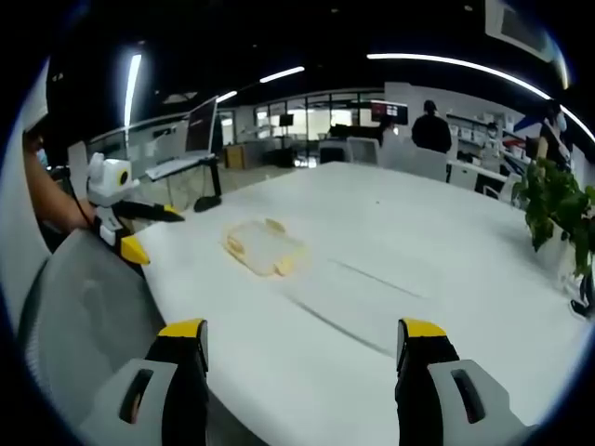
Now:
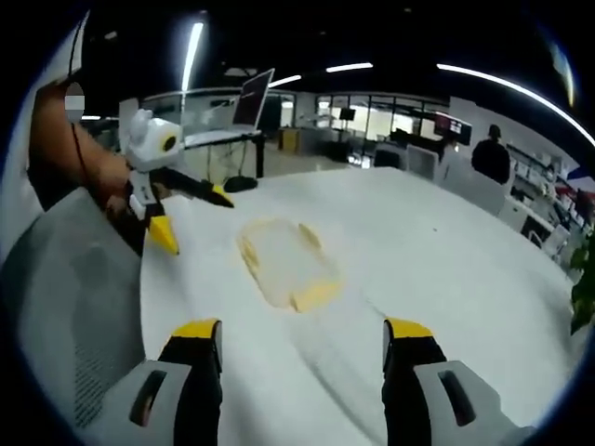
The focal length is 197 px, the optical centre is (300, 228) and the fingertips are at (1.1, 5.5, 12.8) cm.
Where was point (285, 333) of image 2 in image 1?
[276, 291]
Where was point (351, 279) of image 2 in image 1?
[316, 247]
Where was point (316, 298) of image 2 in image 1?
[293, 265]
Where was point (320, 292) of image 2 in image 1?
[294, 260]
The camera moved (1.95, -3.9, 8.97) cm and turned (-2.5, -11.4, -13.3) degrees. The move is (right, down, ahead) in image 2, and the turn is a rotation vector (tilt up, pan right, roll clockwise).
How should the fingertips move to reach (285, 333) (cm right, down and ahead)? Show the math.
Same point in image 1: (276, 291)
Lens distortion: too large to triangulate
Depth ≈ 18.9 cm
Right of the camera ≈ -1.6 cm
Down from the camera ≈ 11.2 cm
From the fingertips = (right, down, depth) − fingertips = (-1.6, 11.2, 18.9) − (1.1, 5.5, 12.8) = (-2.7, 5.7, 6.1) cm
Would closing now pinch that exact spot? no
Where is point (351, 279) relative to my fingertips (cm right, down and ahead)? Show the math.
Same point in image 1: (316, 247)
Lens distortion: too large to triangulate
Depth ≈ 26.7 cm
Right of the camera ≈ 7.2 cm
Down from the camera ≈ 7.2 cm
From the fingertips = (right, down, depth) − fingertips = (7.2, 7.2, 26.7) − (1.1, 5.5, 12.8) = (6.1, 1.7, 13.9) cm
Would closing now pinch that exact spot? no
